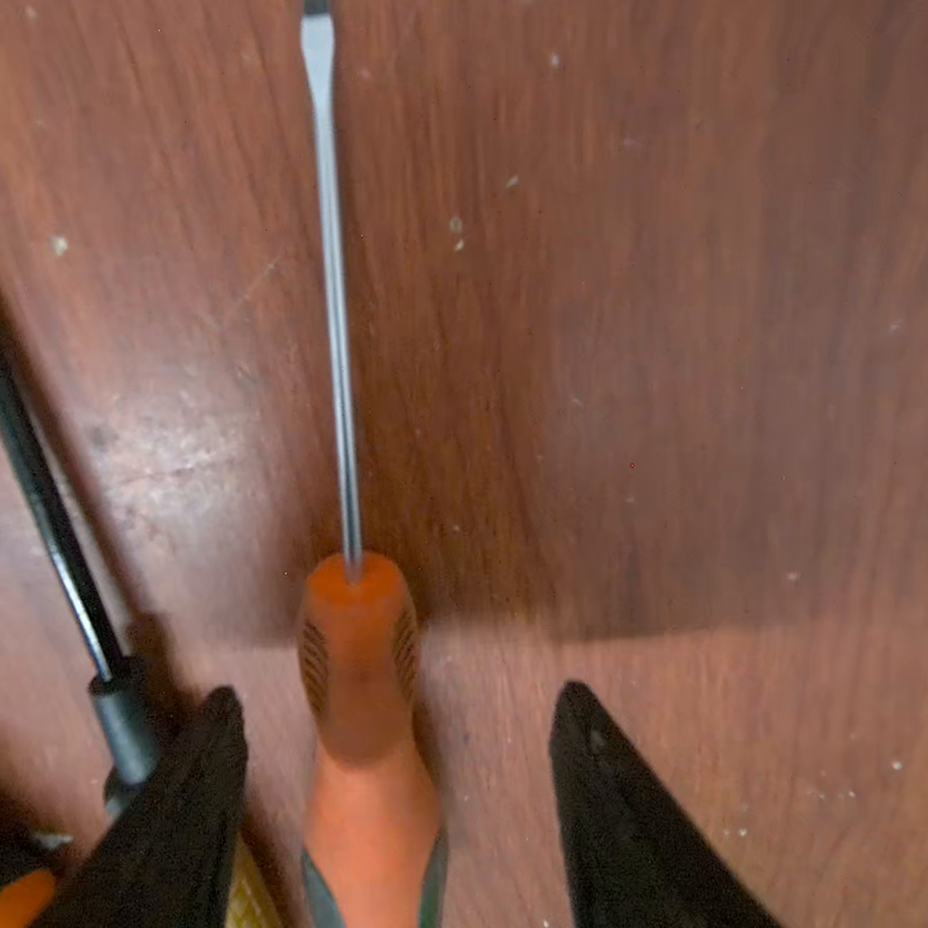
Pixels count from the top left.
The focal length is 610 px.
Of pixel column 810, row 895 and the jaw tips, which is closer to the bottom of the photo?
pixel column 810, row 895

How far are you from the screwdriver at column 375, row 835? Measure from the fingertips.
1.8 centimetres

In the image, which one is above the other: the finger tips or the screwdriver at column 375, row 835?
the finger tips

